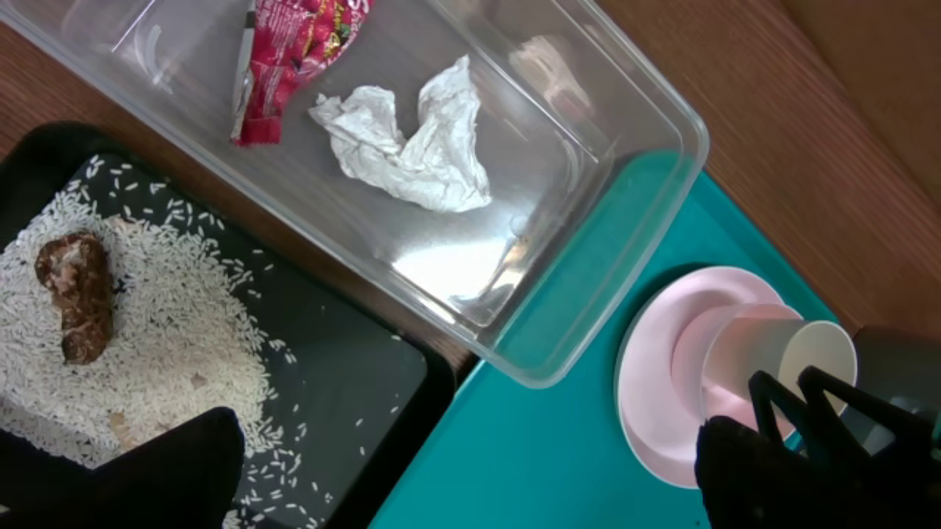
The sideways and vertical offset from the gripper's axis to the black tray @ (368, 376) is 0.072 m to the left and 0.142 m down.
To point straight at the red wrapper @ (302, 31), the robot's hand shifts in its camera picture up.
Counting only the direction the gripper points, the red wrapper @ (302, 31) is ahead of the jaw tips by 0.239 m.
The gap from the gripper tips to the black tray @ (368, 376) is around 0.249 m.
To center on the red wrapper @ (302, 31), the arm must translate left.
